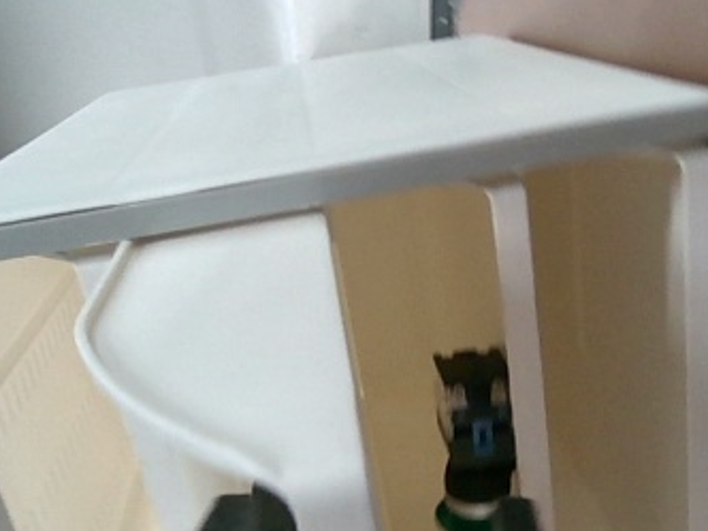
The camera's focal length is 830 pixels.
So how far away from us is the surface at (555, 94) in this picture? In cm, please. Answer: roughly 31.3 cm
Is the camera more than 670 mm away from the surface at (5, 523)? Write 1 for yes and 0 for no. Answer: 0
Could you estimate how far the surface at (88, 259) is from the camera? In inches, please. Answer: roughly 10.4 in
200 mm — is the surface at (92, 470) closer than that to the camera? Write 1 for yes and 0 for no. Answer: 0
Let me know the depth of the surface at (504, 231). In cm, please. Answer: roughly 27.3 cm
